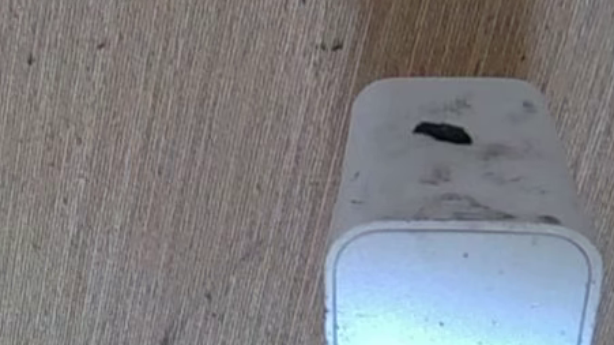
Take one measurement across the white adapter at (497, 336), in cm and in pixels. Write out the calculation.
Real size ≈ 2.8 cm
Endpoints: (326, 336), (591, 336)
Size in the image = 591 − 326 = 265 px
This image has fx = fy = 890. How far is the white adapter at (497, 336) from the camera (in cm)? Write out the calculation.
Distance from the camera = focal length × real size / size in the image = 890 × 2.8 / 265 = 9.4 cm
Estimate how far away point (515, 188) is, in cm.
9.4
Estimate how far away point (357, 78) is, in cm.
14.2
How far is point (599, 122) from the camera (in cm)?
13.8
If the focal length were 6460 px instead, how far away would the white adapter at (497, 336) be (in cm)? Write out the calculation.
Distance from the camera = focal length × real size / size in the image = 6460 × 2.8 / 265 = 68.3 cm
